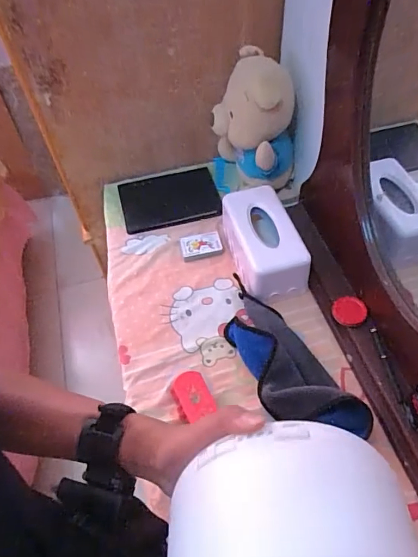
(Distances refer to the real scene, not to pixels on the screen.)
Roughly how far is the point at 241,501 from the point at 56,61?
908mm

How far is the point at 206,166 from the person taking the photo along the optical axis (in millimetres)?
1135

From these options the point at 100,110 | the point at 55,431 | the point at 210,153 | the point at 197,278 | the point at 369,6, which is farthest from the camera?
the point at 210,153

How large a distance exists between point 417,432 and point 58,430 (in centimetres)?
55.4

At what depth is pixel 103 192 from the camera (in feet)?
3.579

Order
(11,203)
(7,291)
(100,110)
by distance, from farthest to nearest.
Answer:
(11,203) > (7,291) > (100,110)

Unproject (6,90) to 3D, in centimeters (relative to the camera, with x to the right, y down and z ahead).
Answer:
(-74.8, -69.2, 167.8)

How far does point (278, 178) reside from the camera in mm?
1022

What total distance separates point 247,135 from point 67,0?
403 millimetres

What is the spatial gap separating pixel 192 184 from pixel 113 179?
0.218 meters

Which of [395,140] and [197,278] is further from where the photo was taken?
[395,140]

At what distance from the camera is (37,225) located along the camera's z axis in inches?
71.52

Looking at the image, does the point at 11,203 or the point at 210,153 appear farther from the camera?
the point at 11,203

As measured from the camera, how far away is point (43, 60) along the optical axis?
889 millimetres

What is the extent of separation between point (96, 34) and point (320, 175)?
535 mm

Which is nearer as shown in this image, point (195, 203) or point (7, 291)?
point (195, 203)

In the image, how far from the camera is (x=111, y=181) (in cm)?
115.0

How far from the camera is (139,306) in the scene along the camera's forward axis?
0.874 metres

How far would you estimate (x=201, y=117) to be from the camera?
3.430 feet

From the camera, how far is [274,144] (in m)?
0.918

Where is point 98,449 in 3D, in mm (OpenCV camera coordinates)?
(-92, 145, 349)

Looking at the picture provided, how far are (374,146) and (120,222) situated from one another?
2.385 feet

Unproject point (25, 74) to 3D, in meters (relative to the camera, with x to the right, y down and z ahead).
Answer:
(-0.368, -0.410, 0.914)
